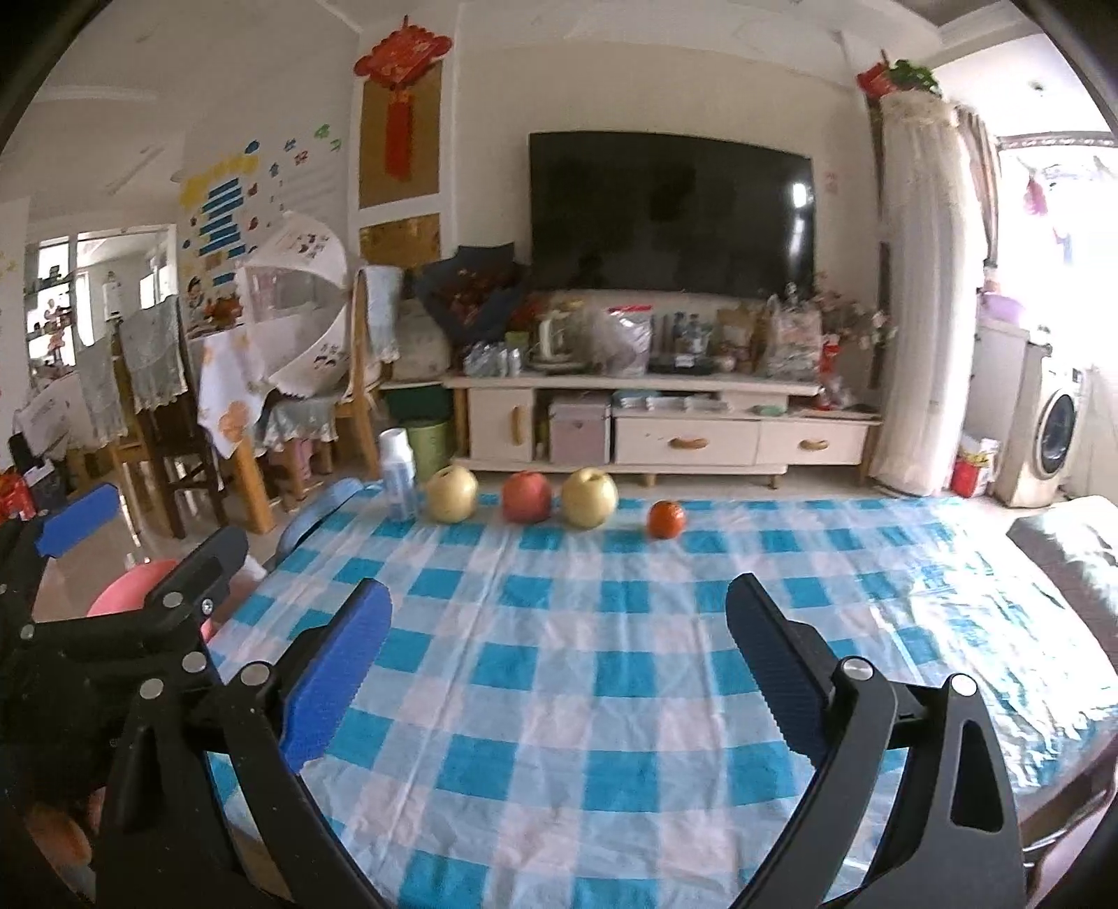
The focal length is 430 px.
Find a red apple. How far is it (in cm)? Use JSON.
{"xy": [525, 494], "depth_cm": 59.1}
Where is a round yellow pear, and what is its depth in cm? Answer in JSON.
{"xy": [587, 490], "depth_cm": 57.5}
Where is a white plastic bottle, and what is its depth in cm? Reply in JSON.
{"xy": [397, 462], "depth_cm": 58.1}
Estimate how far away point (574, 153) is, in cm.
140.0
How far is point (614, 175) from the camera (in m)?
1.427
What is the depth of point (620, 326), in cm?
143.5
